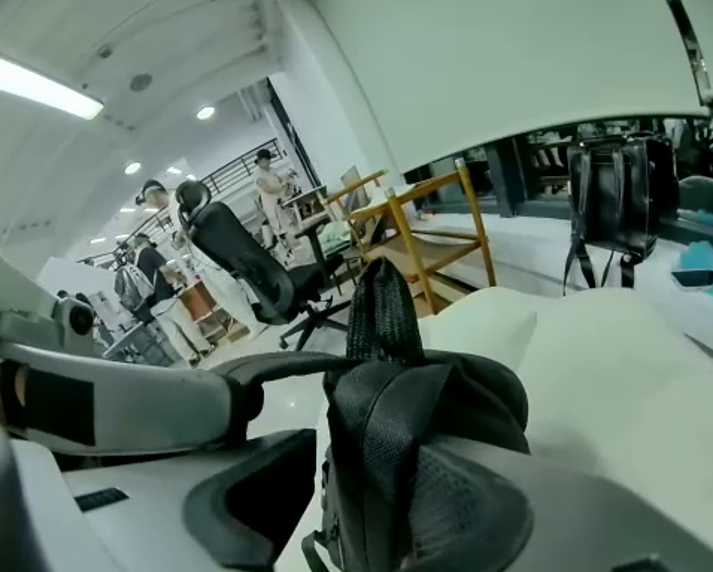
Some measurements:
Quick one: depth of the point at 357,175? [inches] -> around 75.9 in
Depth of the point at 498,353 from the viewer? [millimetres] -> around 377 mm
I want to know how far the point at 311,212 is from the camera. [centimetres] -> around 293.6 cm
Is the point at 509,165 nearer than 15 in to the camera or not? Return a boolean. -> false
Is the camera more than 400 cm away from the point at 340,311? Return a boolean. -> false
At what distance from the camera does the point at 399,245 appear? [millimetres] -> around 1090 mm
